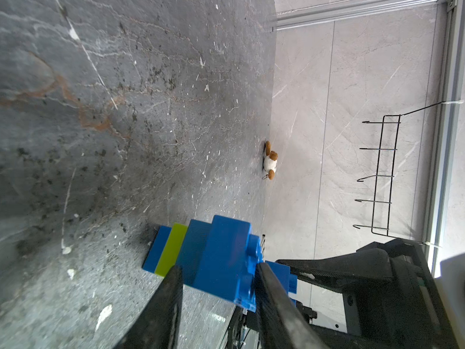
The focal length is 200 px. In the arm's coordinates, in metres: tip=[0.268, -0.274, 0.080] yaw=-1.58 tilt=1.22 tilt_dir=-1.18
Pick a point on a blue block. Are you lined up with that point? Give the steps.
Blue block: at (150, 264)
Where the gripper would land, going straight down: (117, 251)
Error right in the image ~ 0.022 m
Error up in the image ~ -0.019 m
Image right, in the arm's axes = (cos(yaw), sin(yaw)) = (cos(-1.58), sin(-1.58)) = (-0.009, -1.000)
Image up, in the arm's axes = (-sin(yaw), cos(yaw)) = (1.000, -0.009)
Move = error right * image right + error up * image up = 0.022 * (-0.009, -1.000) + (-0.019) * (1.000, -0.009) = (-0.019, -0.022) m
Target = tip + move = (0.268, -0.274) + (-0.019, -0.022) = (0.249, -0.296) m
Length of the move = sqrt((-0.019)**2 + (-0.022)**2) = 0.029 m
Lined up (within 0.02 m)? 0.029 >= 0.02, so no
